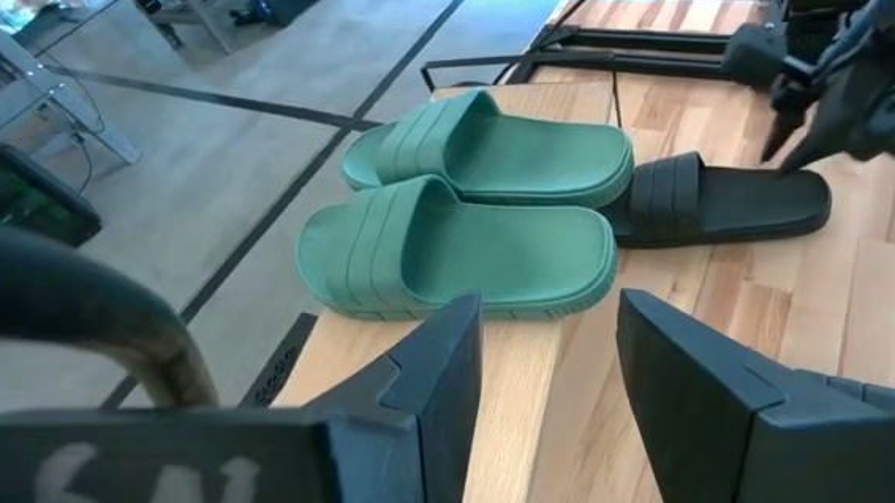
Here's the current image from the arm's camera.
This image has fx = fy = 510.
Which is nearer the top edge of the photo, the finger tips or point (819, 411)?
The finger tips

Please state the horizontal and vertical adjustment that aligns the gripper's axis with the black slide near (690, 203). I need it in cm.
Right 17.4 centimetres, down 10.2 centimetres

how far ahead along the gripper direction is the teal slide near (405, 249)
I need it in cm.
23.7 centimetres

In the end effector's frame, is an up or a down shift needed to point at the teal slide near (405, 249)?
Down

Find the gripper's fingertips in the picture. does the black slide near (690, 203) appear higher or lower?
Higher

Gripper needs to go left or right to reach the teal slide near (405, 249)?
Left

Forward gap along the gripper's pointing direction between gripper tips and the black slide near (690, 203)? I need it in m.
0.396 metres

